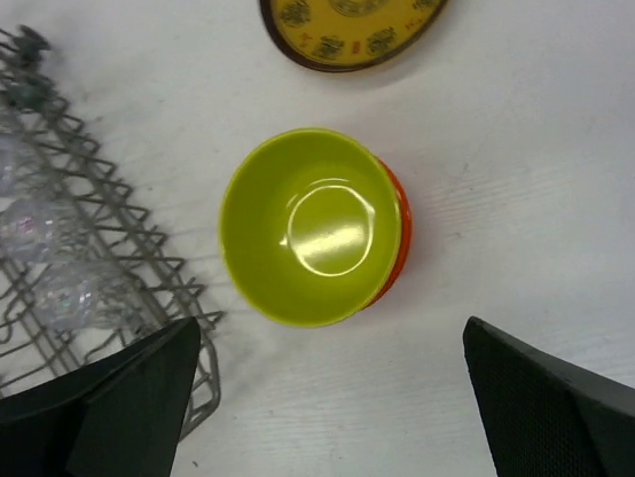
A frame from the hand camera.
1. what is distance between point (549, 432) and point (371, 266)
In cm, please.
I get 18.8 cm.
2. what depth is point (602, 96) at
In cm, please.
Depth: 28.5 cm.
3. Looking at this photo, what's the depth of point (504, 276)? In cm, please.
Its depth is about 29.9 cm.
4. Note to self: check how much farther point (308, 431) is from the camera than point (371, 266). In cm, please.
6.7 cm.
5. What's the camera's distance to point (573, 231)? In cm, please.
Around 28.7 cm.
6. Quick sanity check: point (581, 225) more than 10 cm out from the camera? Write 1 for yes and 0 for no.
1
